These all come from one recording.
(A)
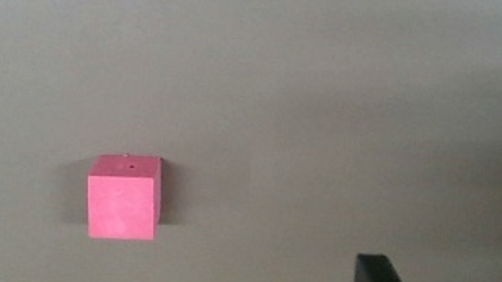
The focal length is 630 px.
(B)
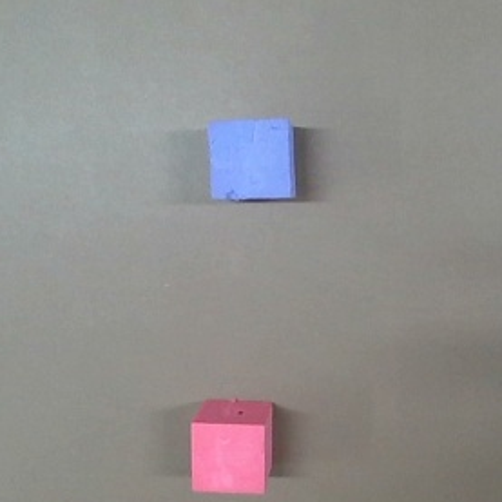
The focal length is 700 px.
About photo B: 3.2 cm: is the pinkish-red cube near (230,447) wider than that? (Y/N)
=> Y.
